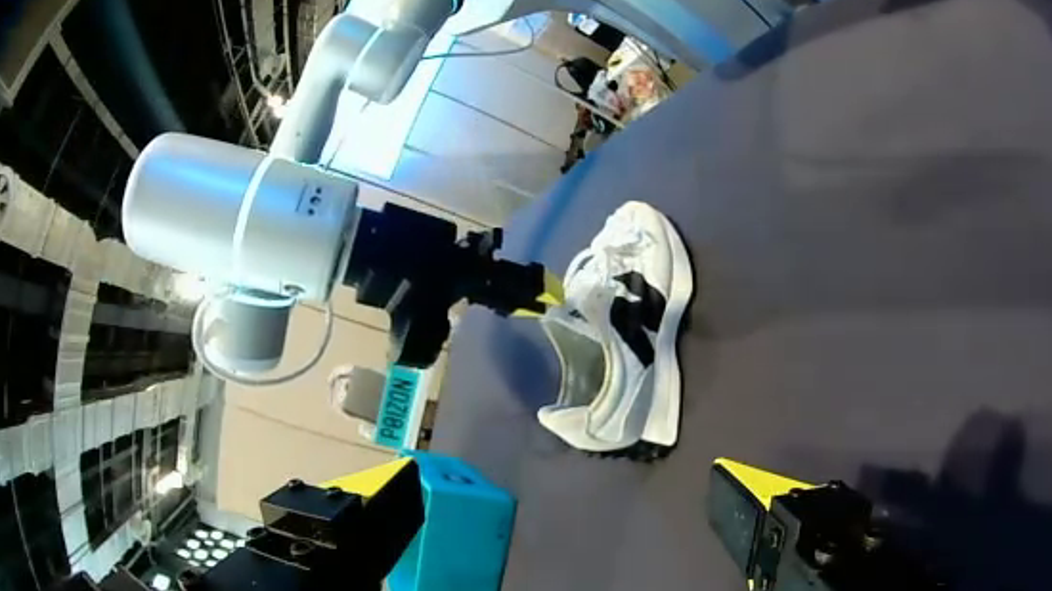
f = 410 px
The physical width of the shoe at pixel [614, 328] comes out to 0.133 m.
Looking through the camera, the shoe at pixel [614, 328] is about 0.358 m away.
